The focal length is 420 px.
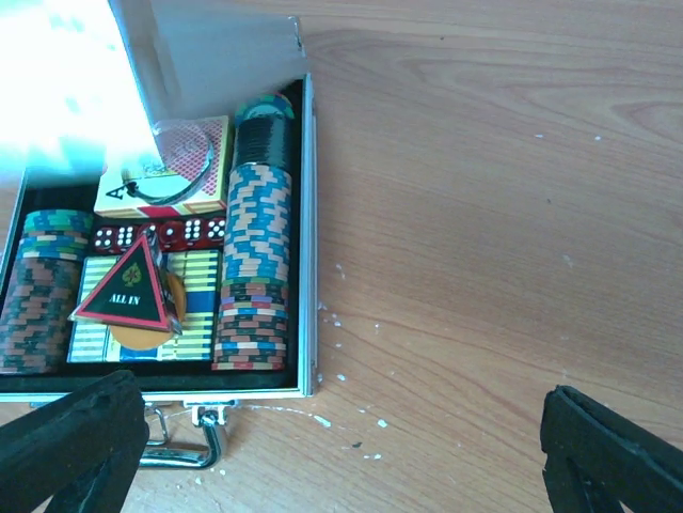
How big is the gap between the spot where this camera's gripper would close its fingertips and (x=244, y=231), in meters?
0.157

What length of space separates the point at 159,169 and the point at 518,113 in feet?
0.792

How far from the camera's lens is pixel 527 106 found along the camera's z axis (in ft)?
0.922

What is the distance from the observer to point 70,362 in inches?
9.71

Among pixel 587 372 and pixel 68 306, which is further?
pixel 68 306

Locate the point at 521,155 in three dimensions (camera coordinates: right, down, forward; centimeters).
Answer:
(11.8, -6.5, 27.1)

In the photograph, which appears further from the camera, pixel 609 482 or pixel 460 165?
pixel 460 165

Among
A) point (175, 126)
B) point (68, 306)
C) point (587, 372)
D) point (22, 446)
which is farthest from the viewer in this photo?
point (175, 126)

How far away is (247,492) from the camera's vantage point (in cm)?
23.6

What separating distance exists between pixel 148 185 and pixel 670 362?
323 mm

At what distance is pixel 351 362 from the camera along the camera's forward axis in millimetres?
249

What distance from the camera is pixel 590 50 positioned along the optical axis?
28.6 cm

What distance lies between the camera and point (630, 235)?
24.6 centimetres

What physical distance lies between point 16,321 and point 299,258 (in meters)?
0.169

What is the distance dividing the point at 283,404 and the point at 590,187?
0.757ft

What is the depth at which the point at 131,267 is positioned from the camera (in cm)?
24.2

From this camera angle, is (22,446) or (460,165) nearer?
(22,446)

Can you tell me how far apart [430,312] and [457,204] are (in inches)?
2.84

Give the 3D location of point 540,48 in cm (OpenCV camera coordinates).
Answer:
(14.1, -14.6, 29.3)

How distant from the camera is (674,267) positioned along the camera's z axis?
0.776ft

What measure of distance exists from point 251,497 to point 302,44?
316 mm

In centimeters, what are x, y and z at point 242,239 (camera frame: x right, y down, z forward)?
(-5.5, -0.8, 23.4)

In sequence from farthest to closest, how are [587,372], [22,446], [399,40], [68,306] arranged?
[399,40] > [68,306] > [587,372] > [22,446]

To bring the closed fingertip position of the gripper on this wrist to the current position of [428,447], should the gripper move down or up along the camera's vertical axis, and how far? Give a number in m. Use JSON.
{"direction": "down", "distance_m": 0.073}

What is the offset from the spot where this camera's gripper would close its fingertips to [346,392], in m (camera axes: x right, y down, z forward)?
(0.002, 0.048, 0.149)

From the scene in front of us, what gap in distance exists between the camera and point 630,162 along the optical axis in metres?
0.259

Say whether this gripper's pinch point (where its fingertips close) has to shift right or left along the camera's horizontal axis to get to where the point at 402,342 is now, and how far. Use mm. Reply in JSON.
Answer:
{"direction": "right", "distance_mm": 35}
